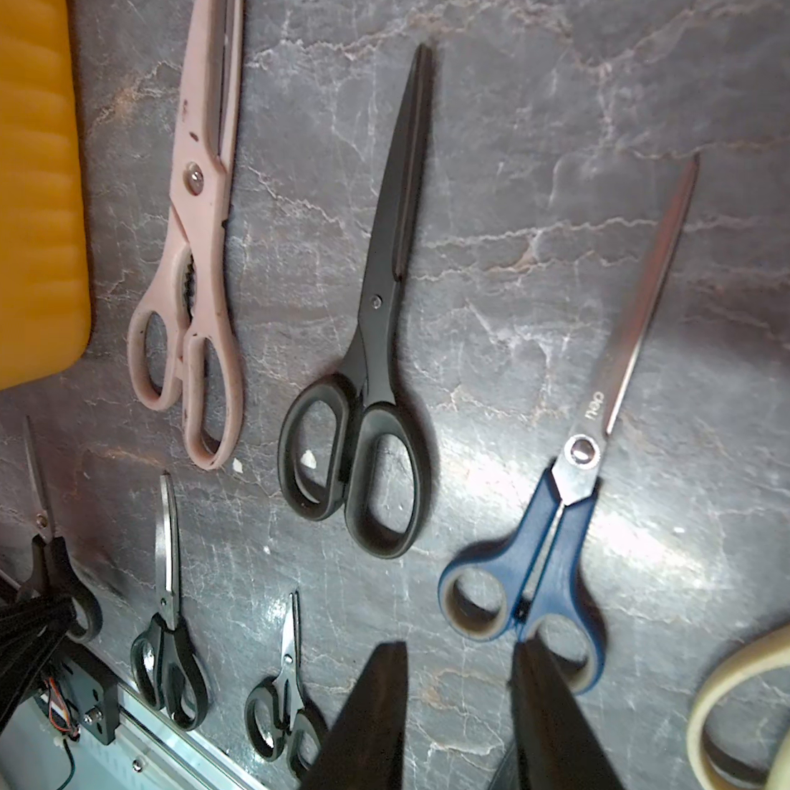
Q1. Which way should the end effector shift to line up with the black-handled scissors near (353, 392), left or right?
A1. left

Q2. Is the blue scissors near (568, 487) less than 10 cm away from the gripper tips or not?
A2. yep

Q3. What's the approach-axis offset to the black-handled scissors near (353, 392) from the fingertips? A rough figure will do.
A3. 4 in

